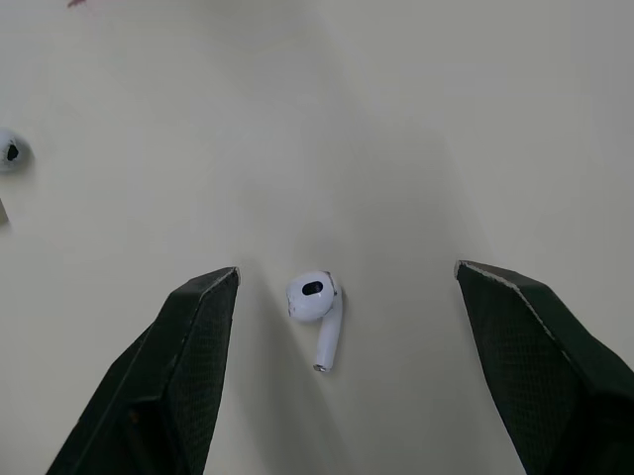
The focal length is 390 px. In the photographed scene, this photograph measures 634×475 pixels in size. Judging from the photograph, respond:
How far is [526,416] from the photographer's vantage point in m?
0.069

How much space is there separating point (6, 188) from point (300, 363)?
4.43 inches

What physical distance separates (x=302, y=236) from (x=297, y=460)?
0.069m

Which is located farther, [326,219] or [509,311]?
[326,219]

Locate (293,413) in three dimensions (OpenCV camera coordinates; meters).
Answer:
(-0.007, 0.053, 0.118)

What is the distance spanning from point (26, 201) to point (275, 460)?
0.382 feet

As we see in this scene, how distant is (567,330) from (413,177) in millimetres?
77

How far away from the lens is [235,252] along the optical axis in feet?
0.401

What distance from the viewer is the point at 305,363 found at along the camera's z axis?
12.0 centimetres

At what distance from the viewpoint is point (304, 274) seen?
121 millimetres

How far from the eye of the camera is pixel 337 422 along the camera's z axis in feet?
0.389

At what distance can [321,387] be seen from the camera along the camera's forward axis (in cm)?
12.0

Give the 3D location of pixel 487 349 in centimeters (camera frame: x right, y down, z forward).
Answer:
(3.8, 2.4, 8.5)

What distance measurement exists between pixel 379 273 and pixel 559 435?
6.9 cm

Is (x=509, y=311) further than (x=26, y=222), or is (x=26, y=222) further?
(x=26, y=222)

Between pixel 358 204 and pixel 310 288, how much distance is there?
32 mm

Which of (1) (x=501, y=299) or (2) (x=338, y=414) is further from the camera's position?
(2) (x=338, y=414)

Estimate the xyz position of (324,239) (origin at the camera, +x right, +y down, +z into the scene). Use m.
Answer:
(0.002, 0.000, 0.125)

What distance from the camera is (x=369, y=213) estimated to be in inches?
5.04

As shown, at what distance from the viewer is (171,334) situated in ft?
0.217

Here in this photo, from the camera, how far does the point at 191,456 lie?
0.066 metres
